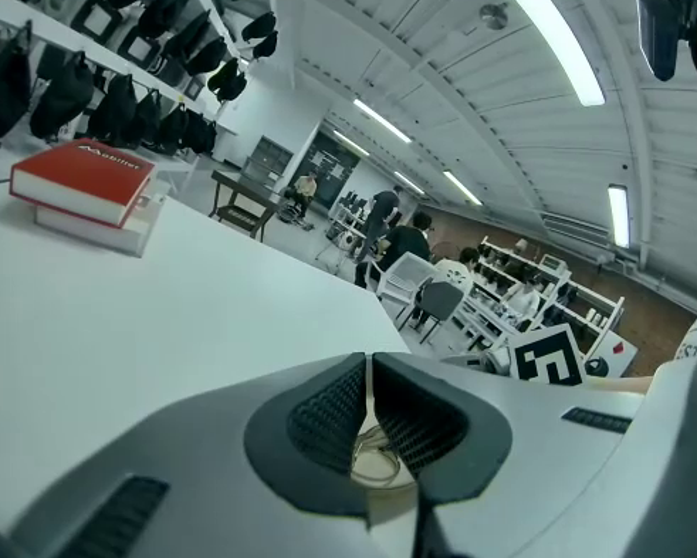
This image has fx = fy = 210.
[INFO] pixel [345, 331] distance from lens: 0.4 metres.
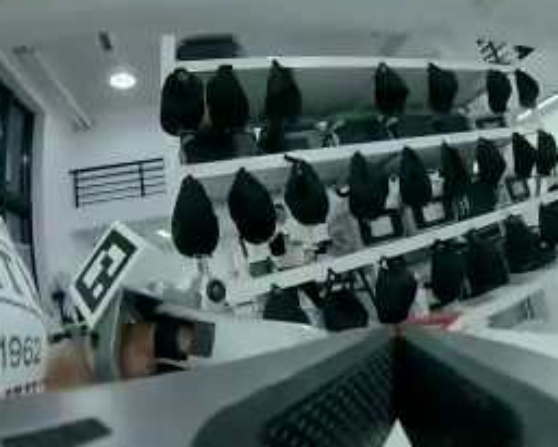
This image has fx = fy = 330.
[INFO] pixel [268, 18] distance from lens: 2.3 metres.
